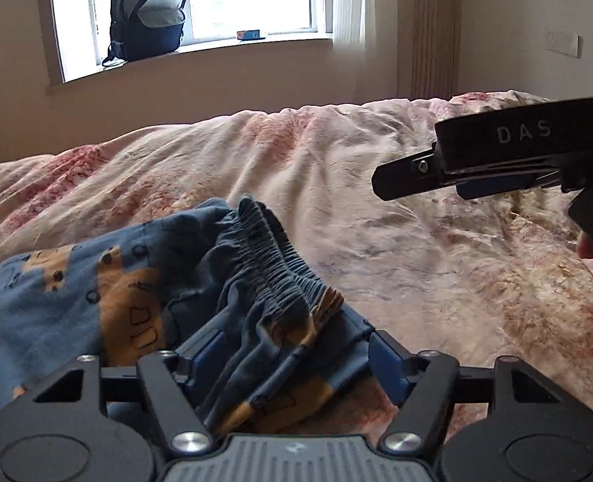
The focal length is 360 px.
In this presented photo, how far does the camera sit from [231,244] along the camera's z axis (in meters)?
0.197

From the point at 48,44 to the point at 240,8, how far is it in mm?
1210

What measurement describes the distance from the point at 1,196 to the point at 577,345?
1.687ft

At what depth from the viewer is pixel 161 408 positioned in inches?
2.75

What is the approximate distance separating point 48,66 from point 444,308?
1.691m

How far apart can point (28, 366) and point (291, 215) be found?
21.2 centimetres

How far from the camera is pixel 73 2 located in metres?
1.333

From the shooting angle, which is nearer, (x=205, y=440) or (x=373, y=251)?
(x=205, y=440)

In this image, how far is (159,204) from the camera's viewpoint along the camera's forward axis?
285 millimetres

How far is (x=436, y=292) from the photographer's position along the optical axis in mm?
217

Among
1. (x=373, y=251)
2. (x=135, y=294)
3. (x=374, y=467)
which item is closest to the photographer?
(x=374, y=467)

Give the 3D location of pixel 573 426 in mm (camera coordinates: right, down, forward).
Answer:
(59, 39, 53)

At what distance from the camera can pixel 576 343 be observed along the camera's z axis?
158 millimetres

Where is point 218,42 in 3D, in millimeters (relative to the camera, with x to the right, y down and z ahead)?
(-393, -1000, 1612)

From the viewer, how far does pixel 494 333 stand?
0.593ft

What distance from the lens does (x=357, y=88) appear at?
1565mm

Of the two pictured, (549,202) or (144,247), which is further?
(549,202)
